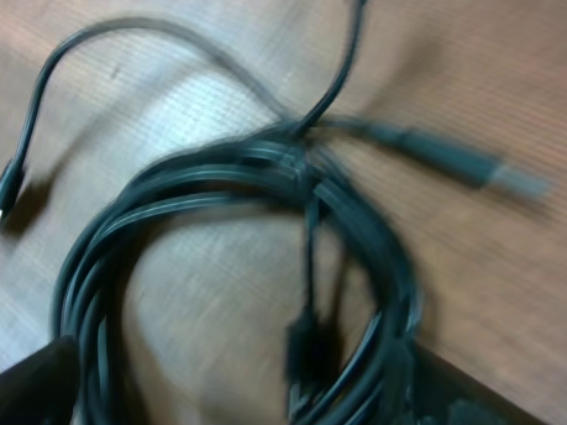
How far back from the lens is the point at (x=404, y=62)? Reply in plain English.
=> It's roughly 5.5 inches from the lens.
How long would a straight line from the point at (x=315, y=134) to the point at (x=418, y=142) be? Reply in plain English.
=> About 1.3 inches.
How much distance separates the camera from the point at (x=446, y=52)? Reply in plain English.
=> Looks like 5.4 inches.
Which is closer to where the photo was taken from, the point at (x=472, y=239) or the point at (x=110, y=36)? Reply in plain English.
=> The point at (x=472, y=239).
